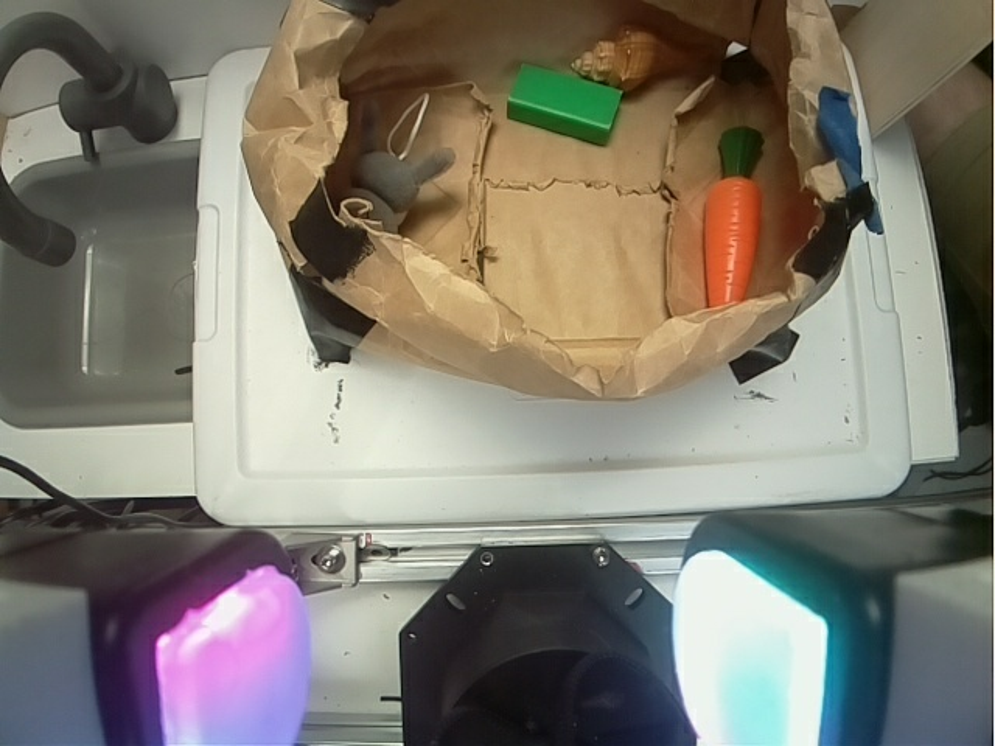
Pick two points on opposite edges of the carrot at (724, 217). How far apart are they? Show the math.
Real size ≈ 2.8 cm
Opposite edges: (704, 217), (759, 218)
Size in pixels = sqrt((759 - 704)^2 + (218 - 217)^2) = 55 px
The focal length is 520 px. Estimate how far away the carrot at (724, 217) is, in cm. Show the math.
Distance from the camera = focal length * real size / size in pixels = 520 * 2.8 / 55 = 26.5 cm
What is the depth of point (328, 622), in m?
0.281
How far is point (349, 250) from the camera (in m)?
0.181
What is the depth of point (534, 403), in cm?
28.4
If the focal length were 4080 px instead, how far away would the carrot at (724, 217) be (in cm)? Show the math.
Distance from the camera = focal length * real size / size in pixels = 4080 * 2.8 / 55 = 207.7 cm
